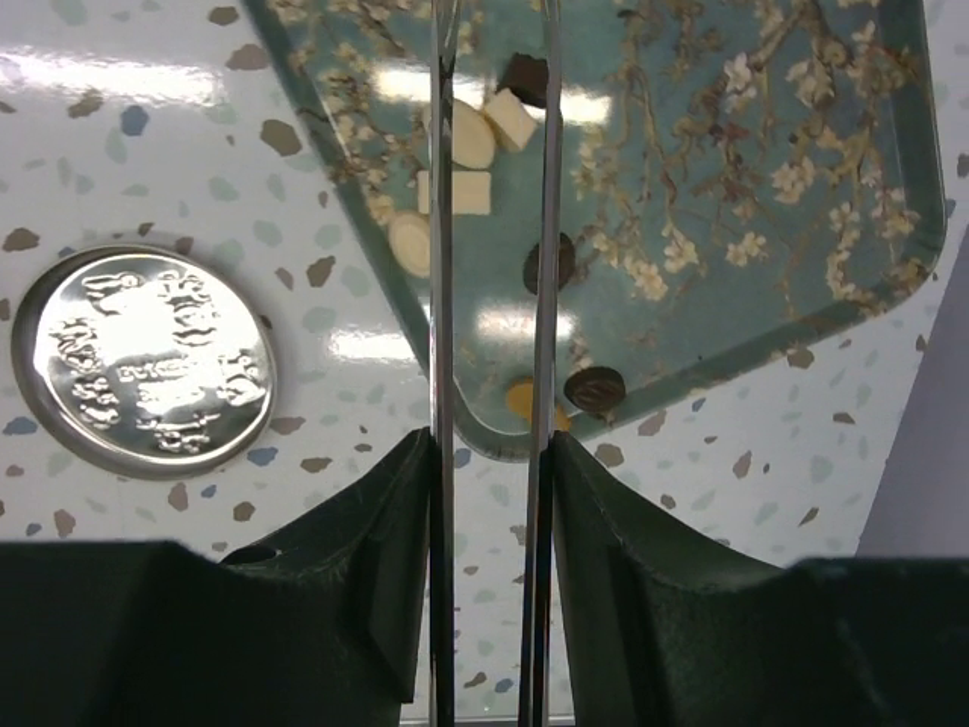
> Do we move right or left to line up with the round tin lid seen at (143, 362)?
left
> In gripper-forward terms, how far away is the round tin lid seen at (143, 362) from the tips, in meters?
approx. 0.136 meters
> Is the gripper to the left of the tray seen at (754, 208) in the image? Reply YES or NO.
YES
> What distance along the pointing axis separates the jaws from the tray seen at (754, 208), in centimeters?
approx. 20.5 centimeters
